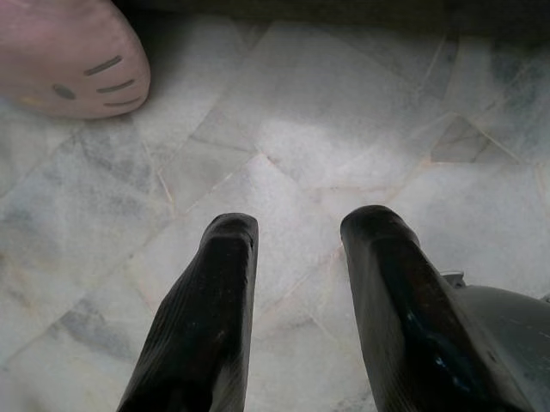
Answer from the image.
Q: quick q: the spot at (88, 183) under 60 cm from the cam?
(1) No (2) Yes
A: 1
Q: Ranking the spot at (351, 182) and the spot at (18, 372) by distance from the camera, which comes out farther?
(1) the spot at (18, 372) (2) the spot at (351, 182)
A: 1
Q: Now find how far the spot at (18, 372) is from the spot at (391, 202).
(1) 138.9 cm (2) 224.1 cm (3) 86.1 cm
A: 3
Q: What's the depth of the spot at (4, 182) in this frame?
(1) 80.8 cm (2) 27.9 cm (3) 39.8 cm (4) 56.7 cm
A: 1
